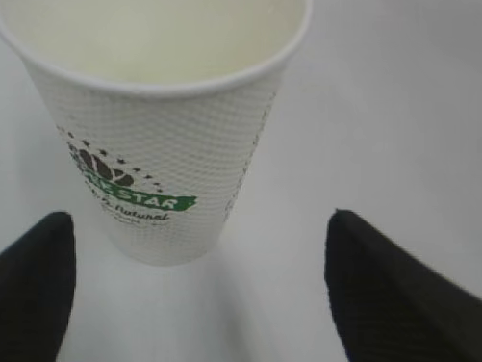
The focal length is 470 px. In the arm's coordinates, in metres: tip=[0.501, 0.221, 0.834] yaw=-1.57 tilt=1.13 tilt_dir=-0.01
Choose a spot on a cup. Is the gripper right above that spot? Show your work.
Cup: pixel (152, 89)
Spot straight below the gripper: (193, 356)
Gap right in the image ≈ -0.012 m
Gap up in the image ≈ 0.020 m
Image right, in the arm's axes = (cos(yaw), sin(yaw)) = (cos(-1.57), sin(-1.57)) = (0.001, -1.000)
Image up, in the arm's axes = (-sin(yaw), cos(yaw)) = (1.000, 0.001)
Move = gap right · image right + gap up · image up = -0.012 · (0.001, -1.000) + 0.020 · (1.000, 0.001) = (0.020, 0.012) m
Target = tip + move = (0.501, 0.221) + (0.020, 0.012) = (0.521, 0.233) m
Length of the move = √(0.020² + 0.012²) = 0.023 m
Lined up (within 0.02 m)? 0.023 ≥ 0.02, so no
